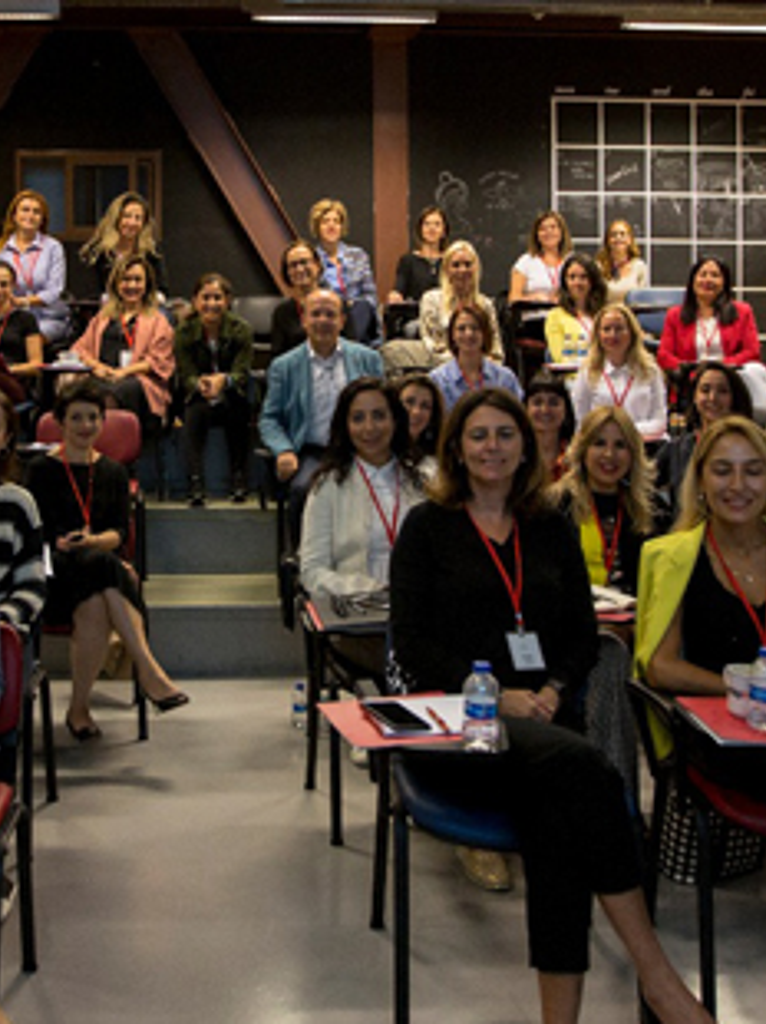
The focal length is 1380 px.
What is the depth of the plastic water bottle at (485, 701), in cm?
261.5
